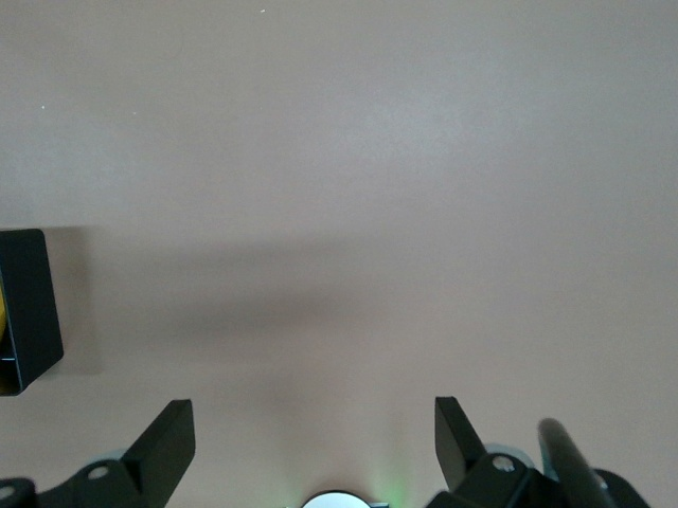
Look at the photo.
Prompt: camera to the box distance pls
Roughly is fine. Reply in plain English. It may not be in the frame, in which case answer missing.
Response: The box lies at roughly 58cm from the camera.

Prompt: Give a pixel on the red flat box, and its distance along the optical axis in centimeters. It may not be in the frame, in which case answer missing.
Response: missing

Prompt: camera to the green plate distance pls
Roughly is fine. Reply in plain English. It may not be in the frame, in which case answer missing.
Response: missing

